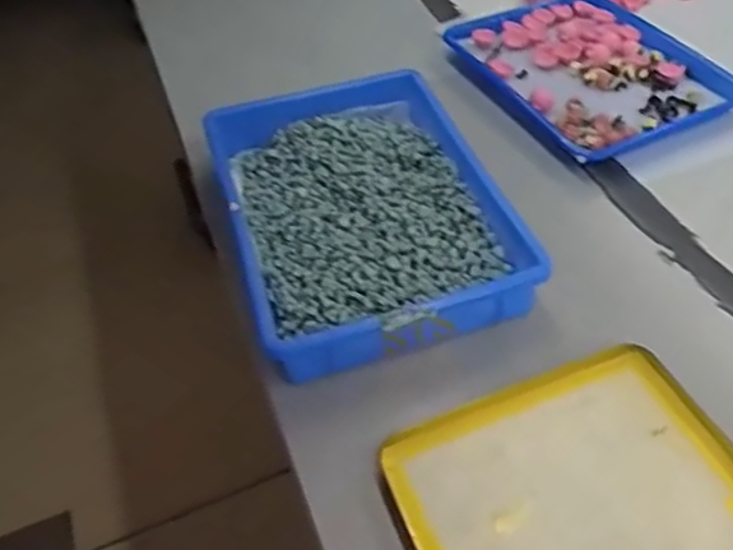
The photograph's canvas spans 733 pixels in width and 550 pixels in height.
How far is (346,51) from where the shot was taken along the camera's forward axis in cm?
154.5

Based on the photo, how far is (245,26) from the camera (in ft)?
4.353

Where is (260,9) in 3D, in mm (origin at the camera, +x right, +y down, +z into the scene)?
(-179, -453, 1334)

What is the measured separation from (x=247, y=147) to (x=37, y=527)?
103.0cm

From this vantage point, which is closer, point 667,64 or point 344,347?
point 344,347

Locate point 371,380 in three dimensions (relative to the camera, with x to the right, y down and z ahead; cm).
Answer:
(0.5, 8.9, 65.3)

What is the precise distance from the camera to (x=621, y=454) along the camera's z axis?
22.42 inches

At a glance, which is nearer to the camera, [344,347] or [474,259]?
[344,347]

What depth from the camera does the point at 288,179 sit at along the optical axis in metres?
0.860

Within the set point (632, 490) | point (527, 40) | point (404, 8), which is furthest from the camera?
point (404, 8)

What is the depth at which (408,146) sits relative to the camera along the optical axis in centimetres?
85.5

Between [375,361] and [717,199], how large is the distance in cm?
39.6

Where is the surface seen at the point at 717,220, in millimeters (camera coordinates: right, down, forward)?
(353, -55, 744)

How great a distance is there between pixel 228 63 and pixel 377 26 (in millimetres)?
384

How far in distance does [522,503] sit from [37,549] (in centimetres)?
128.9

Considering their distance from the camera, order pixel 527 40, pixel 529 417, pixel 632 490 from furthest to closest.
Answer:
pixel 527 40 → pixel 529 417 → pixel 632 490

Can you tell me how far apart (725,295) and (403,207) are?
1.053 ft

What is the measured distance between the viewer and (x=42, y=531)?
1.565m

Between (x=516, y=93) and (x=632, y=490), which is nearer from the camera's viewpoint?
(x=632, y=490)

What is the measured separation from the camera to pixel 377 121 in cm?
90.0

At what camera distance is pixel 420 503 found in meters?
0.544

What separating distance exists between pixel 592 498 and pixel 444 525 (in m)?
0.109

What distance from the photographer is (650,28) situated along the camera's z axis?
0.987 metres
